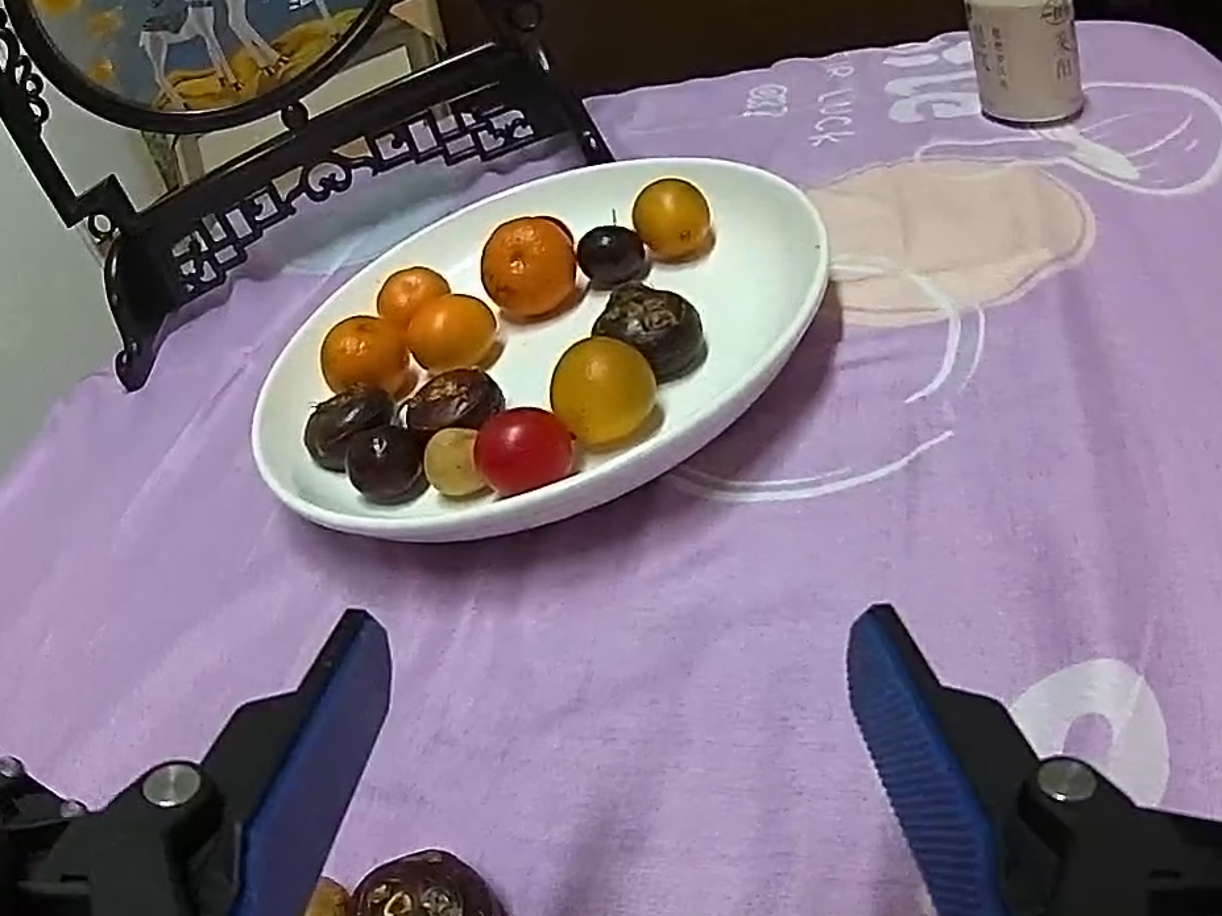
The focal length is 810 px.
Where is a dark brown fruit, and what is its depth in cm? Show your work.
Location: (653, 322)
Opposite edges: (611, 295), (700, 360)
Size in the image = sqrt((700 - 611)^2 + (360 - 295)^2) = 110 px
Real size ≈ 4.2 cm
Distance = focal length * real size / size in the image = 810 * 4.2 / 110 = 30.9 cm
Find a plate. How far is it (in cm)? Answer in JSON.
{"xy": [756, 286], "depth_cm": 33.7}
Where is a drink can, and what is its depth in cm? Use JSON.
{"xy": [1019, 7], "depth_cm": 36.2}
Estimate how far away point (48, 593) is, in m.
0.34
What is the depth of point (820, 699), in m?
0.20
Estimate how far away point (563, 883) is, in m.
0.17
